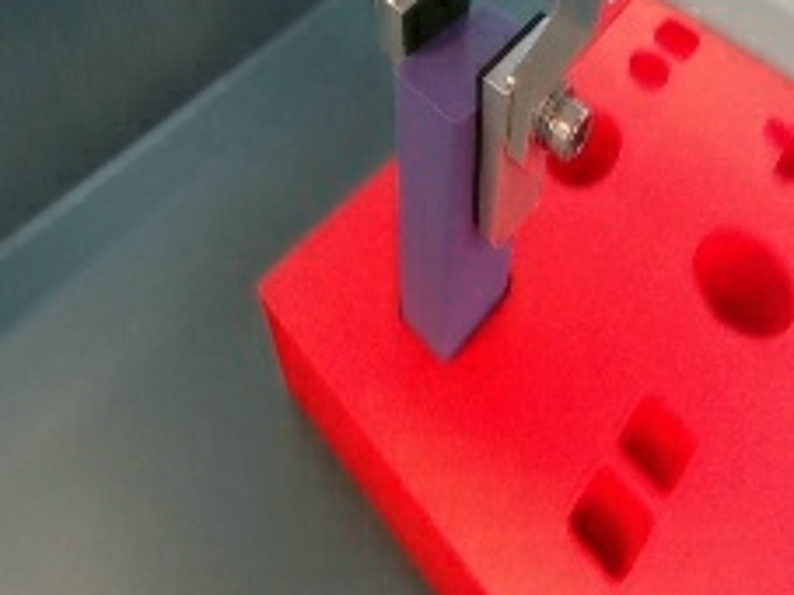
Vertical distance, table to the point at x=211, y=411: 0 centimeters
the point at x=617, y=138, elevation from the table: 5 centimeters
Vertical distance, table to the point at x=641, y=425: 4 centimeters
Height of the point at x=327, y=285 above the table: 5 centimeters
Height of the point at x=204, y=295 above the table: 0 centimeters
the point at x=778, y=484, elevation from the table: 5 centimeters
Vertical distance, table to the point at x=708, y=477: 5 centimeters
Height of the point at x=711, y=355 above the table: 5 centimeters
